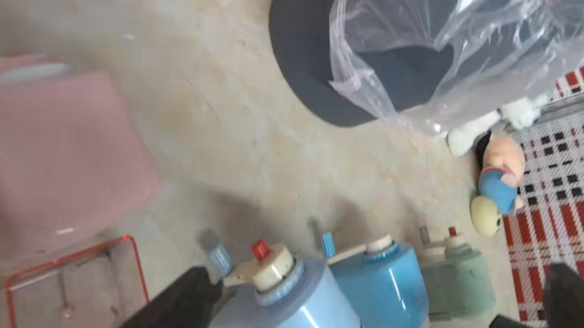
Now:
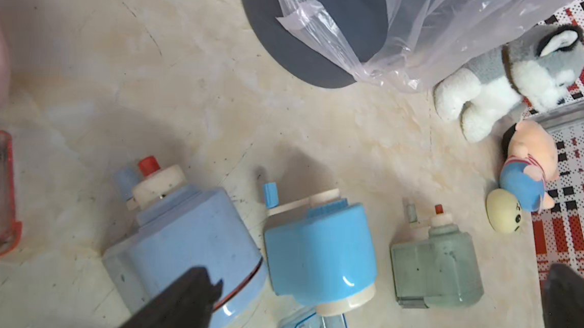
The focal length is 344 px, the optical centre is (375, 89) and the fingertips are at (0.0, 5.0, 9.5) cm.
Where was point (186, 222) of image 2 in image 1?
[313, 302]
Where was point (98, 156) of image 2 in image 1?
[184, 235]
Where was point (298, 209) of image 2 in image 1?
[354, 257]
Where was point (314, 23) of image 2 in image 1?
[364, 86]
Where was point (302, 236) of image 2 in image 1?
[366, 283]
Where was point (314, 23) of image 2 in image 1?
[365, 86]
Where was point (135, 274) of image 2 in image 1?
out of view
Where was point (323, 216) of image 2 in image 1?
[383, 263]
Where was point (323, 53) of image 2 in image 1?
[364, 107]
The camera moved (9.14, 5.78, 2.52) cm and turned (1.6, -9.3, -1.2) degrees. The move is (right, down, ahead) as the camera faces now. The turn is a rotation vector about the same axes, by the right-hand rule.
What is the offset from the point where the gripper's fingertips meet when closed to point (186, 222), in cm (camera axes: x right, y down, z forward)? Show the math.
In image 1: (313, 302)
Lens distortion: small
With the camera's turn undone = (313, 302) rotated by (-1.6, 9.3, 1.2) degrees = (364, 311)
Parallax in x = 364 - 186 = 178 px
Pixels from centre = 364 - 375 = -11 px
Depth = (focal length * move right - pixels from centre * move ahead) / parallax = (344 * 9.14 - (-11) * 2.52) / 178 = (3144.16 - (-27.72)) / 178 = 3171.88 / 178 = 17.8 cm
Right of the camera ≈ -9.8 cm
Down from the camera ≈ 6.5 cm
Offset = (right, down, depth) - fingertips = (-9.8, 6.5, 17.8) - (0.0, 5.0, 9.5) = (-9.8, 1.5, 8.3) cm
Between the fingers? no
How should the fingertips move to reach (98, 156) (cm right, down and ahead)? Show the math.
In image 1: (184, 235)
Lens distortion: small
With the camera's turn undone = (184, 235) rotated by (-1.6, 9.3, 1.2) degrees = (247, 232)
Parallax in x = 247 - 98 = 149 px
Pixels from centre = 247 - 375 = -128 px
Depth = (focal length * move right - pixels from centre * move ahead) / parallax = (344 * 9.14 - (-128) * 2.52) / 149 = (3144.16 - (-322.56)) / 149 = 3466.72 / 149 = 23.3 cm
Right of the camera ≈ -18.9 cm
Down from the camera ≈ 4.3 cm
Offset = (right, down, depth) - fingertips = (-18.9, 4.3, 23.3) - (0.0, 5.0, 9.5) = (-18.9, -0.7, 13.8) cm
Between the fingers? no
